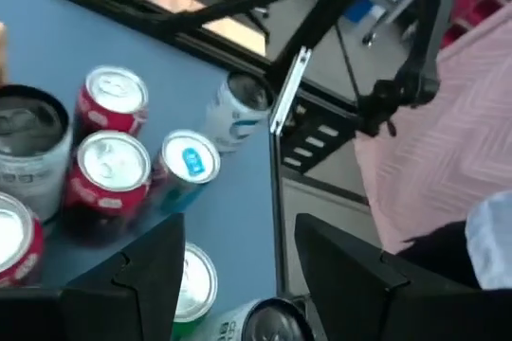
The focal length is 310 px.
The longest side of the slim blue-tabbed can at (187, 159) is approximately 83mm.
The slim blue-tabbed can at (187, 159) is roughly 49mm across.
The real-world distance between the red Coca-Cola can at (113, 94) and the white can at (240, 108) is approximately 118mm.
